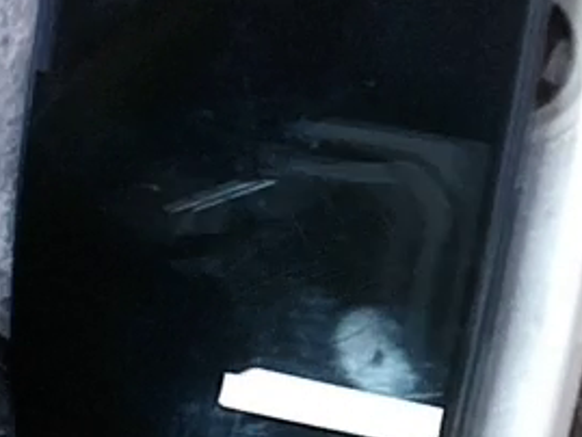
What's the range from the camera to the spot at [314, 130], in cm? 8.9 cm.
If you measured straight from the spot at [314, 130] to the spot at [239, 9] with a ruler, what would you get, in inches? 0.8 in.
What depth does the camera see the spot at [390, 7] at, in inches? 3.3 in.
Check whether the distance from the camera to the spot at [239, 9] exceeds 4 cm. Yes.
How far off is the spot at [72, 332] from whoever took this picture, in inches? 4.3 in.
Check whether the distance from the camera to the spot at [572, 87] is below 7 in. Yes.
